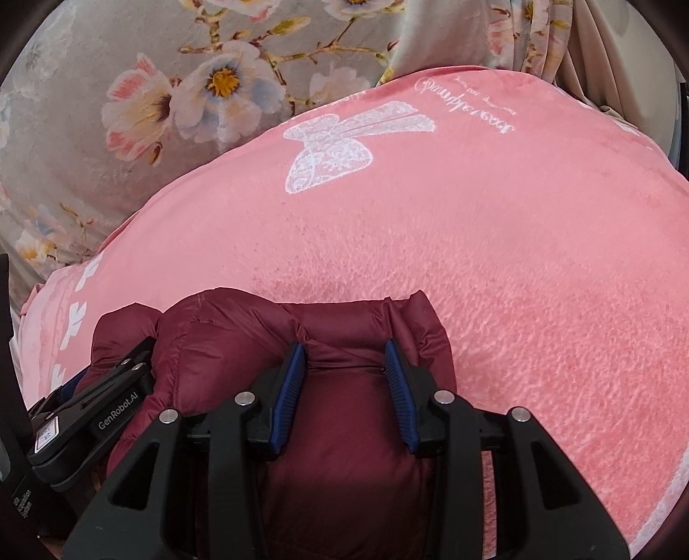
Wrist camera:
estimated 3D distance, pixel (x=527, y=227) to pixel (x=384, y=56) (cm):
46.3
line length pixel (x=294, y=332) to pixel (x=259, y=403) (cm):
5.3
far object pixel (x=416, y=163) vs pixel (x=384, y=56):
pixel (x=384, y=56)
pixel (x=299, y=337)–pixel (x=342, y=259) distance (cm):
7.5
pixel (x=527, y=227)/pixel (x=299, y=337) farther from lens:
pixel (x=527, y=227)
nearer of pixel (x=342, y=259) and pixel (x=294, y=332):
pixel (x=294, y=332)
